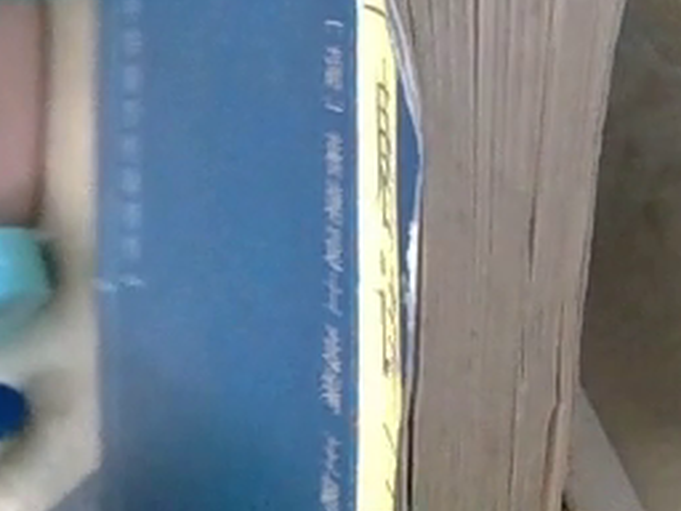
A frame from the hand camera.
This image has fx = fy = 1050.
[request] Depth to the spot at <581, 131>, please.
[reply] 2.8in
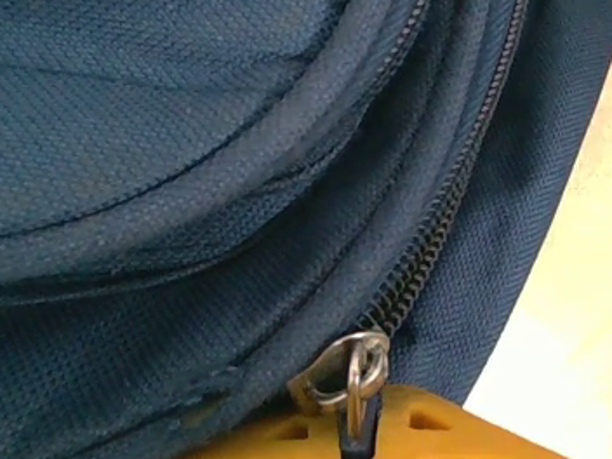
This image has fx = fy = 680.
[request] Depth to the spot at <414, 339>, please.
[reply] 4.4in
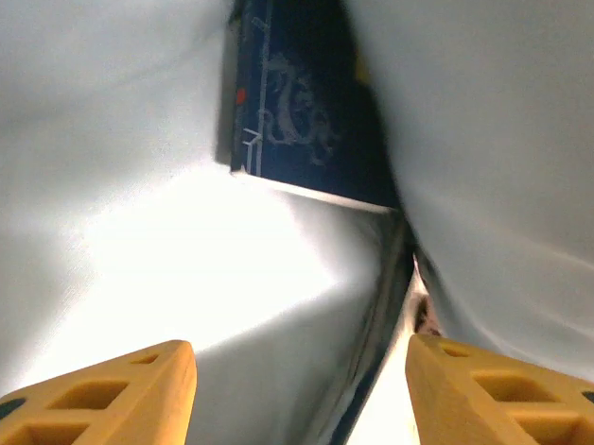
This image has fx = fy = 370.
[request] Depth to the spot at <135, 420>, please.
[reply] 2.5in
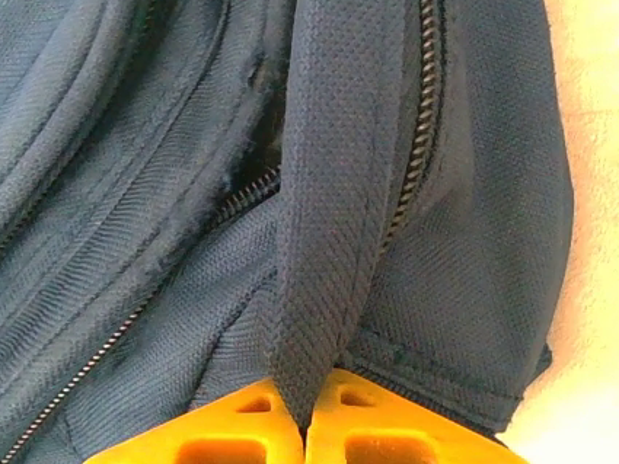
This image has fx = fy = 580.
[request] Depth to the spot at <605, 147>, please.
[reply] 4.9in
